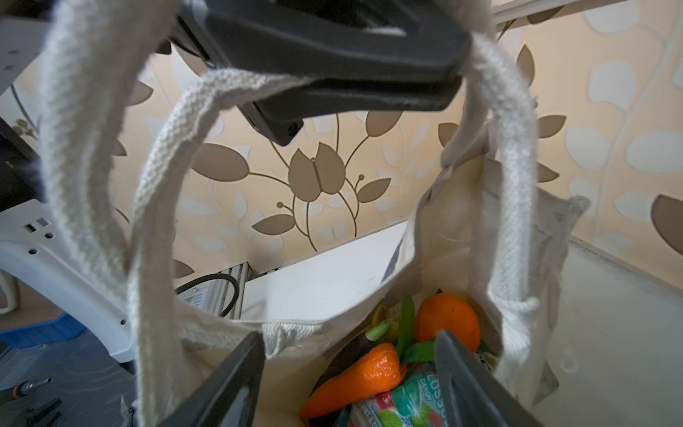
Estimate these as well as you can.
thick white handles pixel:
(155, 206)
